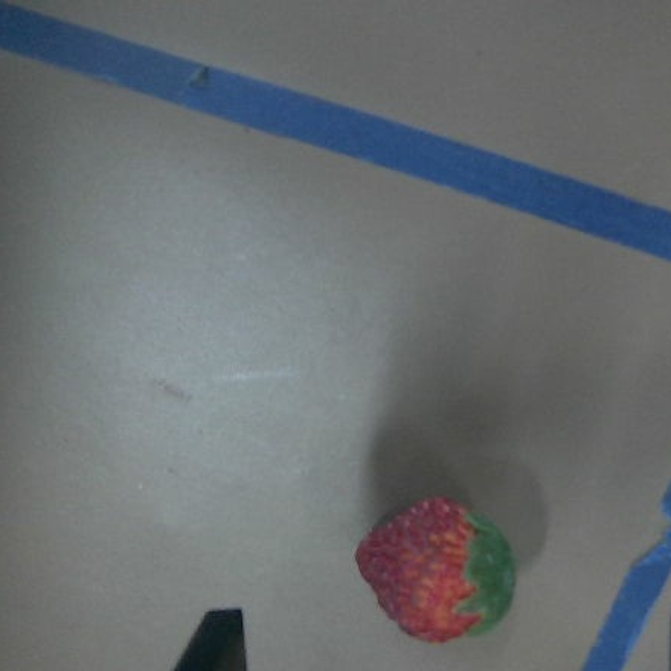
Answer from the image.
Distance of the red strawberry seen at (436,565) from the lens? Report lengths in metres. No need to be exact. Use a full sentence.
The range from the camera to the red strawberry seen at (436,565) is 0.15 metres.
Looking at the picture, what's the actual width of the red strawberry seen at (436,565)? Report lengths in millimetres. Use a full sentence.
The estimated width of the red strawberry seen at (436,565) is 32 millimetres.
